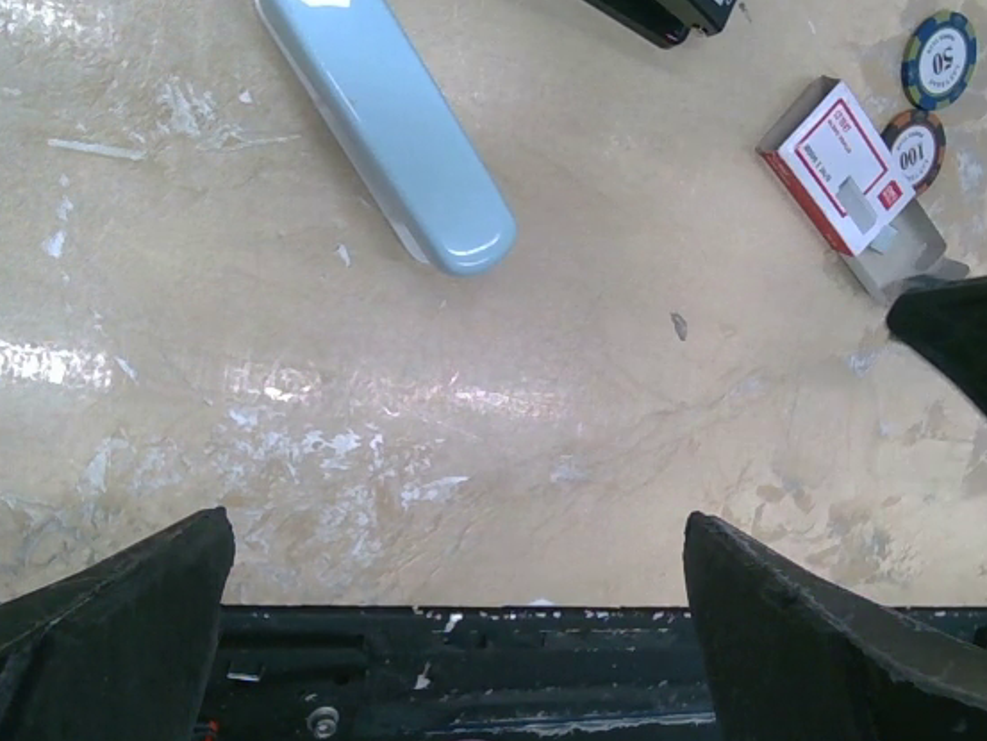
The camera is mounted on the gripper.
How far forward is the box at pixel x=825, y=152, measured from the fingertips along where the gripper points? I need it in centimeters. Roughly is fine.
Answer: approx. 20 centimeters
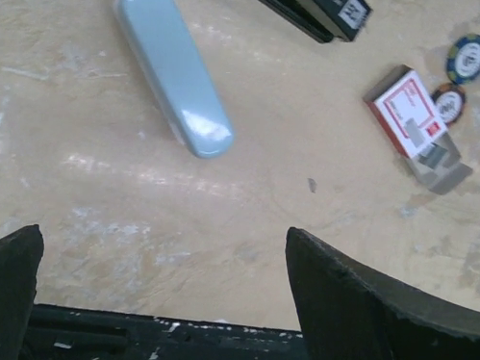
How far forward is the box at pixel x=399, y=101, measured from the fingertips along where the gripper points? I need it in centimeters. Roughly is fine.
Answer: approx. 16 centimeters
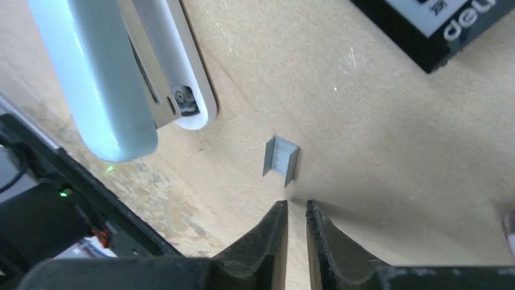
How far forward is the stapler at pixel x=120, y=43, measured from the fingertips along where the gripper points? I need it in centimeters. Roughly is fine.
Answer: approx. 2 centimeters
